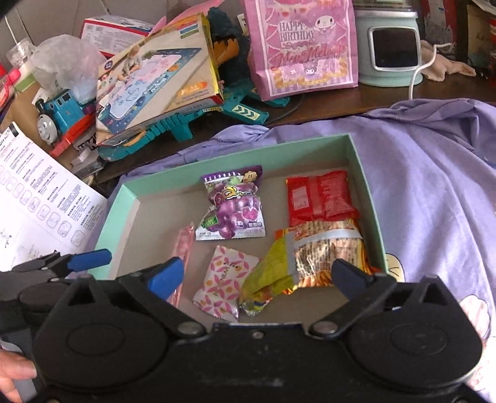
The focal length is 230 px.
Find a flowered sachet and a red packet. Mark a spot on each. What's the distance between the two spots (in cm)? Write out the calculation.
Flowered sachet: pixel (223, 279), depth: about 24.8 cm
Red packet: pixel (319, 195), depth: about 26.7 cm
Difference in the image plane: about 14.7 cm
Depth difference = 26.7 - 24.8 = 1.9 cm
Distance = sqrt(difference in the image plane^2 + depth difference^2) = sqrt(14.7^2 + 1.9^2) = 14.8 cm
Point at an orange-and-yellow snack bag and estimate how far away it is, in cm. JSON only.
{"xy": [322, 251], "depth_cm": 19.8}
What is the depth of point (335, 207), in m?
0.250
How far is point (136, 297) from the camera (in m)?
0.068
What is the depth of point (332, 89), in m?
0.424
